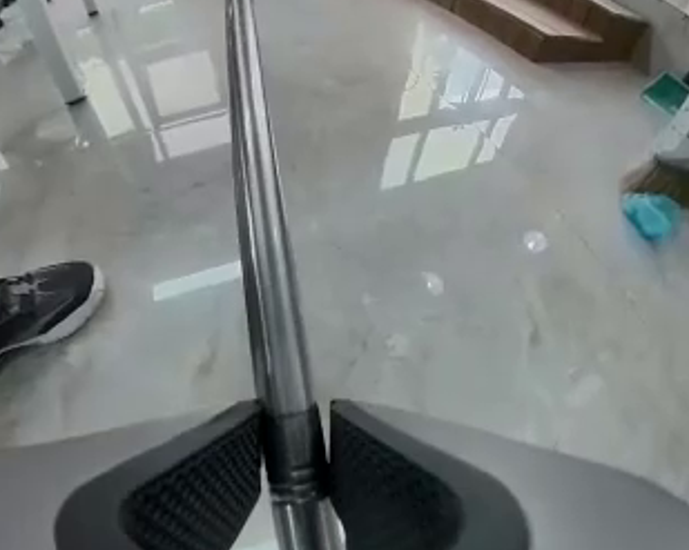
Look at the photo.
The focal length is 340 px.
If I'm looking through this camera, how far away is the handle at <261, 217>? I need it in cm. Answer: 12.7 cm
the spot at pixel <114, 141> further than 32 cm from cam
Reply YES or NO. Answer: YES
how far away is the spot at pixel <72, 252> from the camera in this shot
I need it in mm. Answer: 437 mm
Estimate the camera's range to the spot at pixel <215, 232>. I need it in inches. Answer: 19.0 in
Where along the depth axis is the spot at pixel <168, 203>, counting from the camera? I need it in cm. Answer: 50.1 cm
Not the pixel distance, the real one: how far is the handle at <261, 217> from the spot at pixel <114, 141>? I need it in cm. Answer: 67.9 cm
